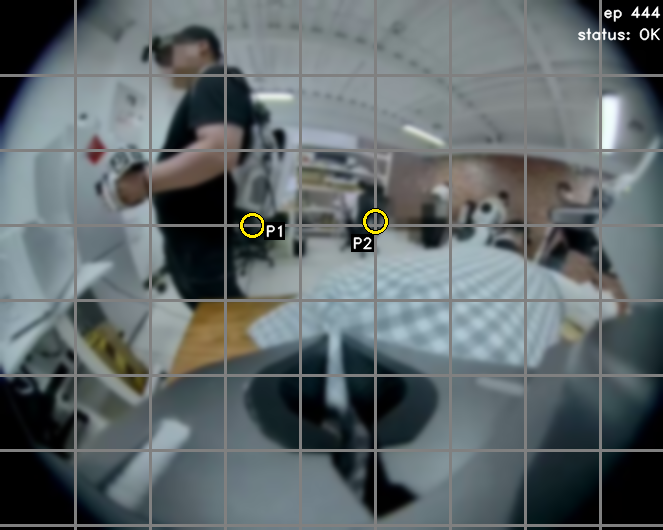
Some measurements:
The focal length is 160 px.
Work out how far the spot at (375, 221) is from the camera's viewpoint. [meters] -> 2.21 m
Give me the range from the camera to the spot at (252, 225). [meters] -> 1.41 m
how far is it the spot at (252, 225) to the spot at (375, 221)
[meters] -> 1.62 m
